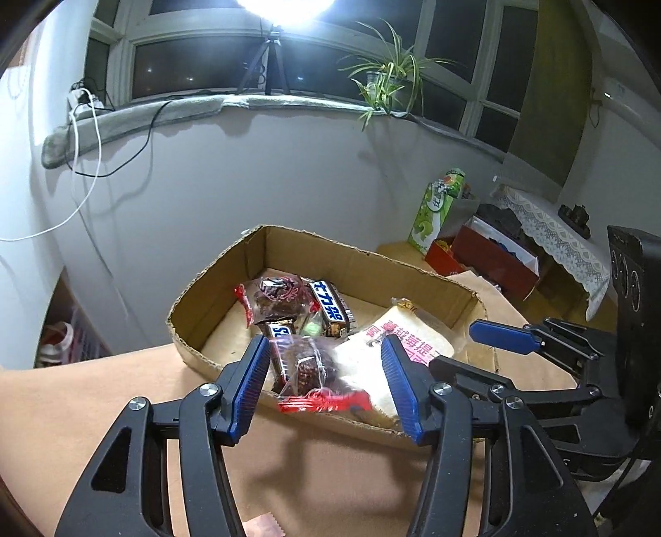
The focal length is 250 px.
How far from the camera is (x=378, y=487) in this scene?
14.3 cm

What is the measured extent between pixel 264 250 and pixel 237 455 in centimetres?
22.0

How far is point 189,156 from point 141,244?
238 millimetres

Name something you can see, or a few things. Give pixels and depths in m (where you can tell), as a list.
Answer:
- clear red-trimmed cake packet (314, 376)
- pink wrapper (260, 527)
- cardboard box (364, 258): 0.267 m
- green carton (438, 207): 0.765 m

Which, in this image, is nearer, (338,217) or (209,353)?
(209,353)

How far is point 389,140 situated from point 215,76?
92.3 cm

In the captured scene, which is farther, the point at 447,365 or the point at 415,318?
the point at 415,318

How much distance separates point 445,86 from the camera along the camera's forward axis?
1257 mm

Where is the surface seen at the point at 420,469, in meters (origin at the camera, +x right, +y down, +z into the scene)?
(0.080, 0.164, 0.155)

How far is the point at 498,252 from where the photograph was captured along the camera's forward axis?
644 millimetres

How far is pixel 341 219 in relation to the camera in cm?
71.6

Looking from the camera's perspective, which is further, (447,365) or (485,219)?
(485,219)

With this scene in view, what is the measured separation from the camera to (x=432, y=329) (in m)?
0.21

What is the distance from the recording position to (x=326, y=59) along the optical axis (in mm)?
467

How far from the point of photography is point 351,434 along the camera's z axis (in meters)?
0.16

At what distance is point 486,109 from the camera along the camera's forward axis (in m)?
1.41

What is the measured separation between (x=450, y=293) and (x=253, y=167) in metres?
0.46

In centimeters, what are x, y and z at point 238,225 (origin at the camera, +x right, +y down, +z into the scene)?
(-21.0, -11.7, 58.1)
